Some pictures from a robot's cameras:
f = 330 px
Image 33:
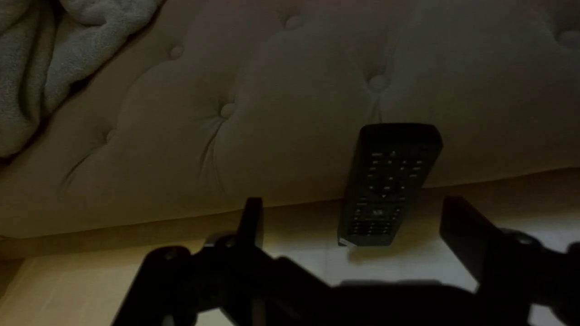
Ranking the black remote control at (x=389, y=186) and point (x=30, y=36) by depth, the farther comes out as point (x=30, y=36).
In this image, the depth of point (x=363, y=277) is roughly 35.6 cm.
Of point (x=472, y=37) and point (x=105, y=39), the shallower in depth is point (x=472, y=37).
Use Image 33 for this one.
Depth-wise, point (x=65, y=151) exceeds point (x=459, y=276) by 8.4 cm.
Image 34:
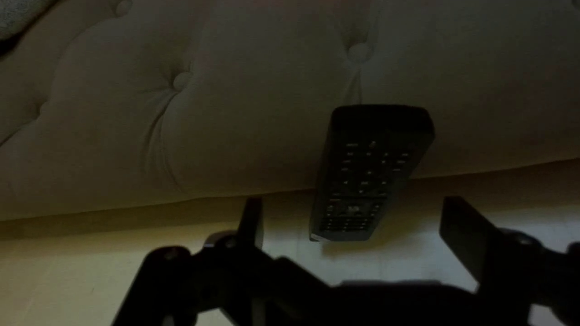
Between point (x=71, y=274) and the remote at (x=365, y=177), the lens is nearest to the remote at (x=365, y=177).
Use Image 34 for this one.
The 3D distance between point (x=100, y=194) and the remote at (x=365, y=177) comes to 23.2 cm.
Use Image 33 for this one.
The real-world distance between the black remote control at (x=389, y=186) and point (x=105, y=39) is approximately 40.6 cm.
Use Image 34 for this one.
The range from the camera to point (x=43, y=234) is 43.2 cm.
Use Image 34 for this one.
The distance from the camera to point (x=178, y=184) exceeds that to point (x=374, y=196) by 5.3 cm.
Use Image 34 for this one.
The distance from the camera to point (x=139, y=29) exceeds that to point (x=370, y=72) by 8.4 cm.
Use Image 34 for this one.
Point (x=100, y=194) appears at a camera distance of 29.5 cm.
